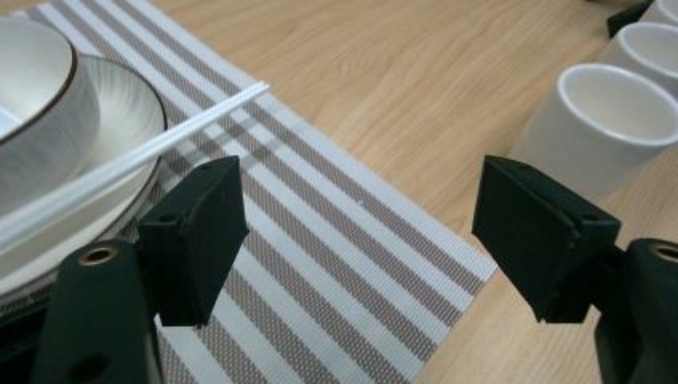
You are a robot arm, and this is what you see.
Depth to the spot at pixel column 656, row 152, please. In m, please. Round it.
0.17 m.
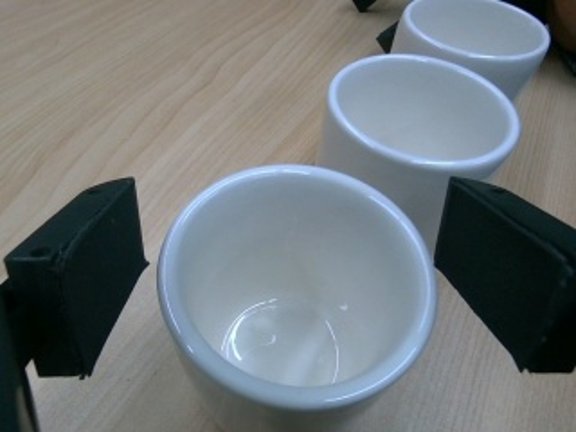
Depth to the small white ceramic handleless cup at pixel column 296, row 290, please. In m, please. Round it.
0.14 m.
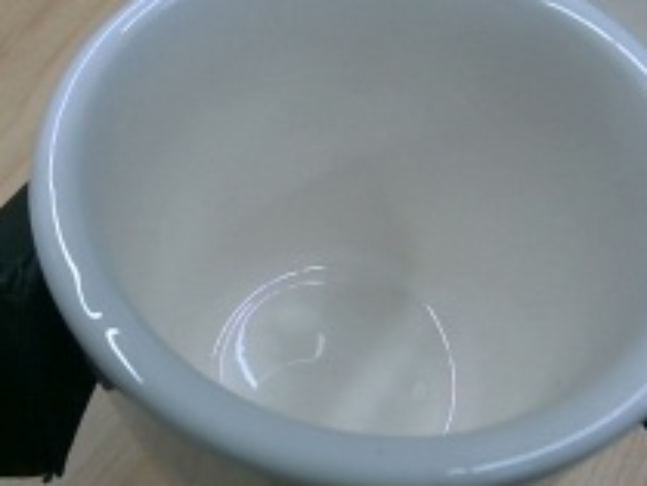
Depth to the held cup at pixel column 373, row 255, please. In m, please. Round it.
0.14 m.
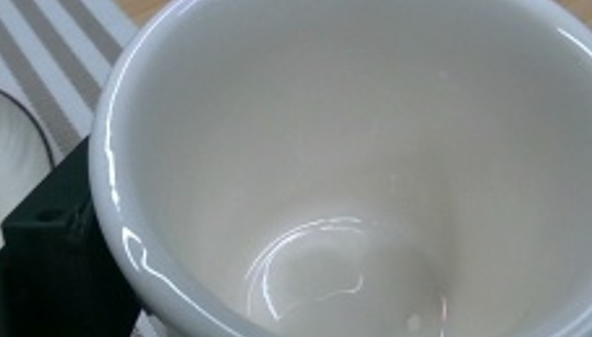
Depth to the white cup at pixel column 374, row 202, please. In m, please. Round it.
0.13 m.
